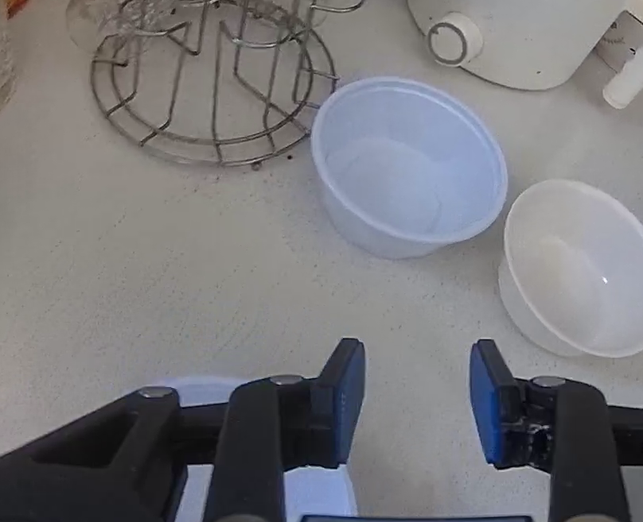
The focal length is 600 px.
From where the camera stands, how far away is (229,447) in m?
0.083

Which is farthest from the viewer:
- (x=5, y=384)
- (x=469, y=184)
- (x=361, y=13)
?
(x=361, y=13)

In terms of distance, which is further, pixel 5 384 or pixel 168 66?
pixel 168 66

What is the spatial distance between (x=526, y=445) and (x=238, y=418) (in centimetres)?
5.5

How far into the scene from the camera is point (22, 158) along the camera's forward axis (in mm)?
333

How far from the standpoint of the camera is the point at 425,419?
31.2 cm

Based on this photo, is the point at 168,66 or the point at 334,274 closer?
the point at 334,274

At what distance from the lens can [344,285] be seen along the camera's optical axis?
341 millimetres

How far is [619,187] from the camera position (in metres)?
0.429

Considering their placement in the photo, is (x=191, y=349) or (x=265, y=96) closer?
(x=191, y=349)

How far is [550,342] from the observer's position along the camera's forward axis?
318mm

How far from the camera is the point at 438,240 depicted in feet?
1.029

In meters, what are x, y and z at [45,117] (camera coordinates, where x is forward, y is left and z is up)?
(0.350, 0.182, 0.088)

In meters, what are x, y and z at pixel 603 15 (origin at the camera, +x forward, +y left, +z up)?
(0.379, -0.205, 0.183)

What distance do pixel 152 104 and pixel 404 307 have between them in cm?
20.6

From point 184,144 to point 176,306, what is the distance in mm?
108

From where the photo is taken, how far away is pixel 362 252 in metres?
0.353

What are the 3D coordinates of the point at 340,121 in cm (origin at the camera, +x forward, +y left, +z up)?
(35.8, -1.1, 8.5)

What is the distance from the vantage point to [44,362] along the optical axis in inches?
11.13

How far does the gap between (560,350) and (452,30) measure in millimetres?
241

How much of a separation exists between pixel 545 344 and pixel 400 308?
0.088 m

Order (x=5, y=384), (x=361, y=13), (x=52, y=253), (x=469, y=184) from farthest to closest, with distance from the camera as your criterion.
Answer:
(x=361, y=13) → (x=469, y=184) → (x=52, y=253) → (x=5, y=384)

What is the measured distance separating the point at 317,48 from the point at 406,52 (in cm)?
7.4
